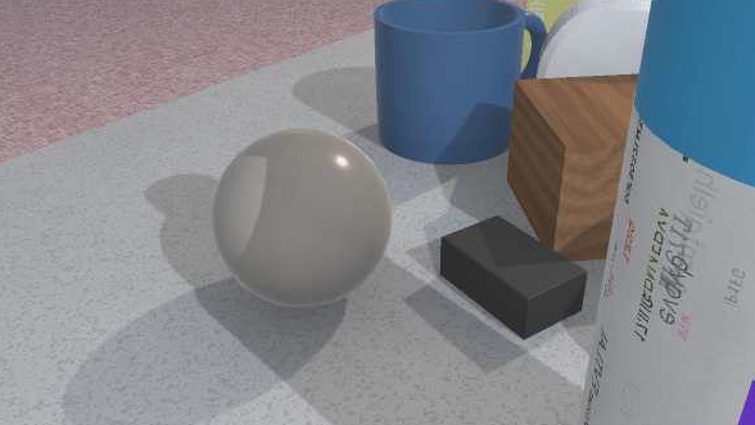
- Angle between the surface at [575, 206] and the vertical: 0 degrees
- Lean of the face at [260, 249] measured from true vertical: 13 degrees
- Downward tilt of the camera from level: 30 degrees
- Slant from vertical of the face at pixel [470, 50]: 0 degrees
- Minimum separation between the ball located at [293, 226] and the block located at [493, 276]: 2.2 cm
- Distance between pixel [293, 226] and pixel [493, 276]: 7.6 cm
